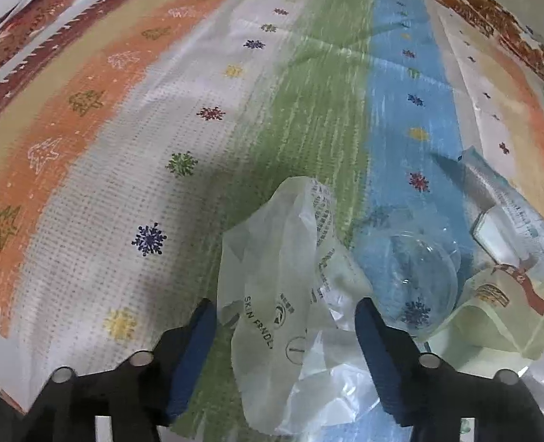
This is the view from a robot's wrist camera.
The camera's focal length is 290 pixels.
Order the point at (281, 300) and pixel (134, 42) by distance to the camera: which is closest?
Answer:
point at (281, 300)
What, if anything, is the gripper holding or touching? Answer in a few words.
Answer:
Possibly the crumpled whitish sheet between its fingers; contact is unclear
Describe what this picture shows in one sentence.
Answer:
Two dark gripper fingers reach over a striped cloth with small flower-like prints, where a crumpled whitish sheet, a clear round plastic piece and other wrapper-like scraps are lying.
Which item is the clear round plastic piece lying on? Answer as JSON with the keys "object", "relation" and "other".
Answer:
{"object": "clear round plastic piece", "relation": "on", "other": "striped cloth"}
